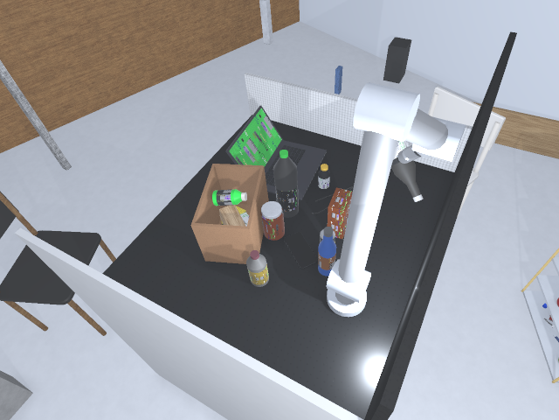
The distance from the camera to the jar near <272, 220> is 1.36 metres.
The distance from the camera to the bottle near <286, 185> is 1.38 metres.
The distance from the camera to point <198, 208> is 1.30 metres.
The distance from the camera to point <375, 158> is 0.84 metres.
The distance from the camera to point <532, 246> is 2.43 metres.
